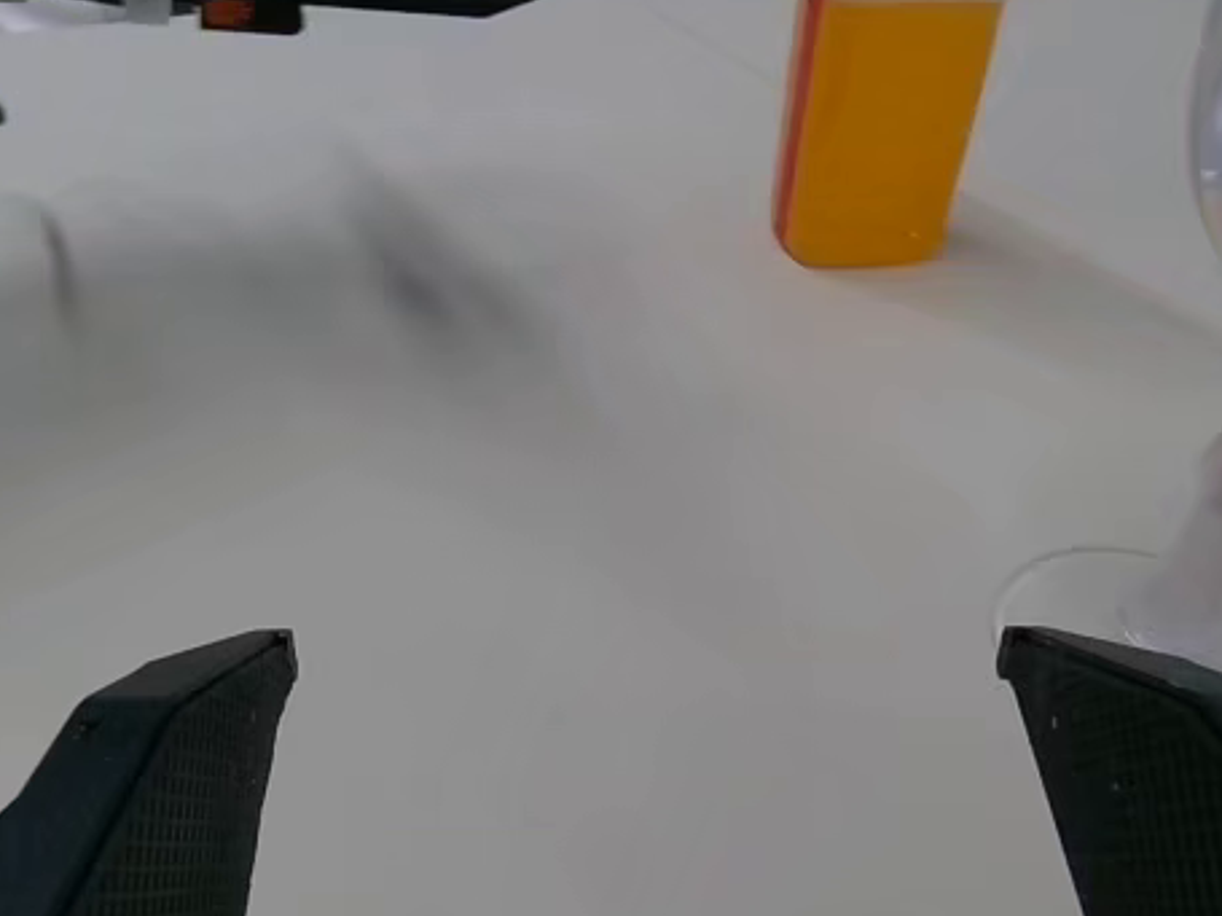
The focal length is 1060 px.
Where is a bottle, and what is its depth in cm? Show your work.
Pixel: (898, 9)
Edges: (791, 63), (977, 105)
Size in the image = sqrt((977 - 791)^2 + (105 - 63)^2) = 191 px
True size: about 6.0 cm
Depth = focal length * true size / size in the image = 1060 * 6.0 / 191 = 33.3 cm
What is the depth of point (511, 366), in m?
0.313
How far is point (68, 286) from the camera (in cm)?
35.4
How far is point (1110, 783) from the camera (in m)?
0.085
